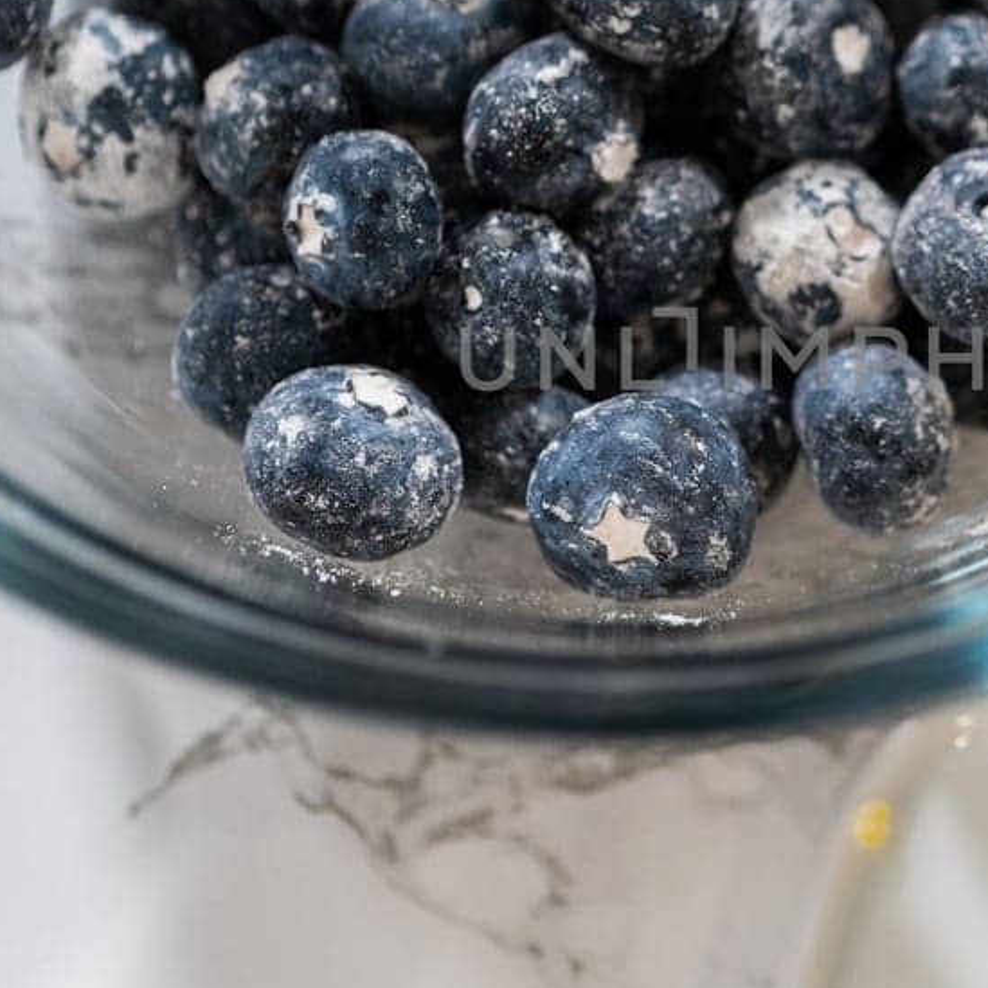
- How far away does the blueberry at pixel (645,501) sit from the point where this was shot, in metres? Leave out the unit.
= 0.243
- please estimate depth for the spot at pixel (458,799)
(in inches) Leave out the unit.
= 11.1
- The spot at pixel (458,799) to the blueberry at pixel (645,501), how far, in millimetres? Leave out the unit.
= 49
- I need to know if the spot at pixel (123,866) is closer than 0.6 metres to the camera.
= yes
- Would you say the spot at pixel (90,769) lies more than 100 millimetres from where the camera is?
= yes
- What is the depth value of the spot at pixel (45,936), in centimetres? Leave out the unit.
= 28.0
